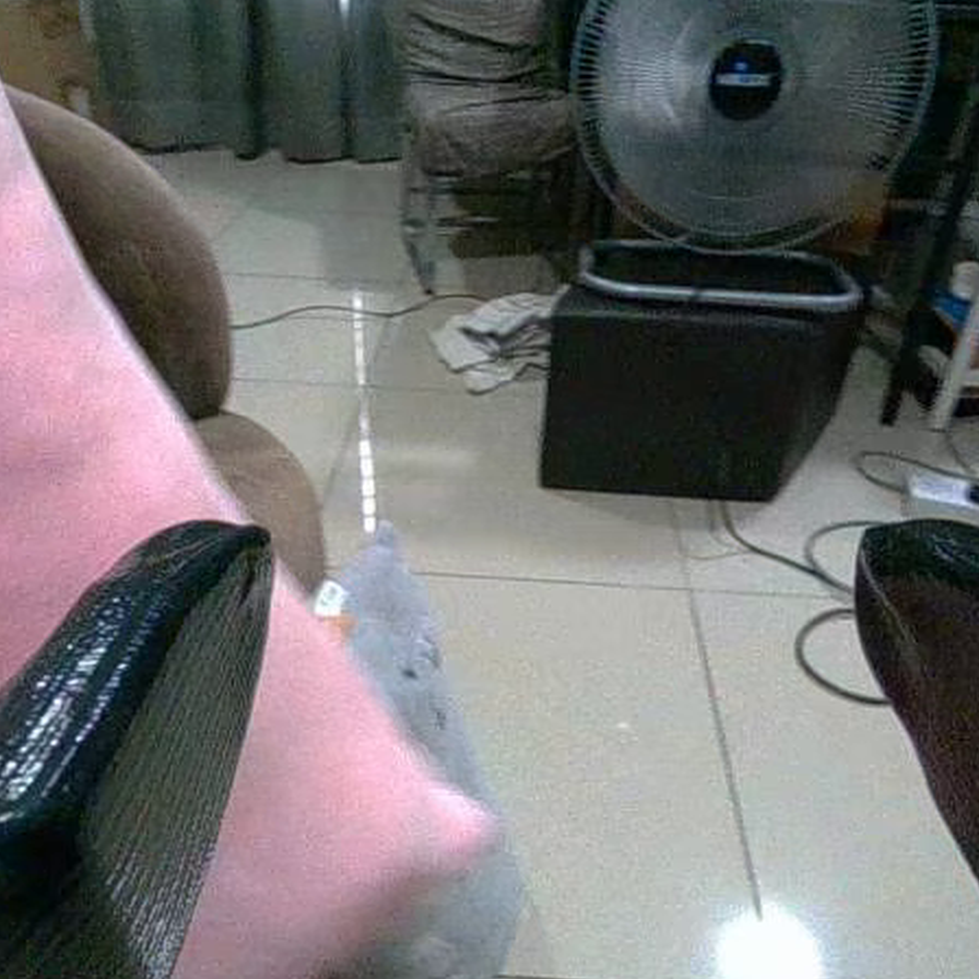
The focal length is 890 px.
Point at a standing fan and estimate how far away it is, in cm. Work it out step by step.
Position in the image: (750, 92)
Endpoints: (578, 105), (923, 105)
Span in the image = 923 - 578 = 345 px
True span: about 43.2 cm
Distance = focal length * true span / span in the image = 890 * 43.2 / 345 = 111.4 cm
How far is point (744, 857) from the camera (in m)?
0.880
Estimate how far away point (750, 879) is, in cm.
86.1
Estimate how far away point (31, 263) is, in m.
0.247
